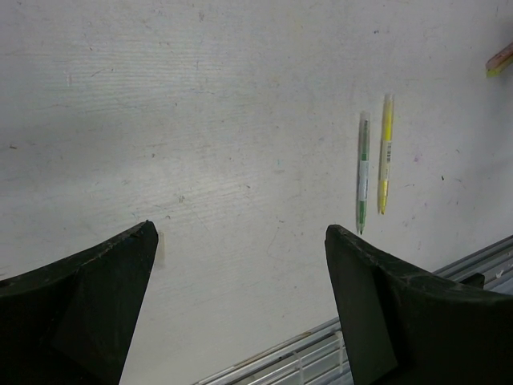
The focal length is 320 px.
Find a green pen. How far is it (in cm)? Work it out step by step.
Position in the image: (364, 134)
Edge pixels: (361, 233), (364, 111)
Span in pixels = √((364 − 361)² + (233 − 111)²) = 122 px
True span ≈ 14.6 cm
Depth = focal length × true span / span in pixels = 320 × 14.6 / 122 = 38.3 cm
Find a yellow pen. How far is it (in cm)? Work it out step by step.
Position in the image: (389, 98)
Edge pixels: (382, 213), (389, 94)
Span in pixels = √((389 − 382)² + (213 − 94)²) = 119 px
True span ≈ 14.4 cm
Depth = focal length × true span / span in pixels = 320 × 14.4 / 119 = 38.7 cm
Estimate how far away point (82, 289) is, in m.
0.087
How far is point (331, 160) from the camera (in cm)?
34.7
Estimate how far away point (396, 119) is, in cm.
37.8
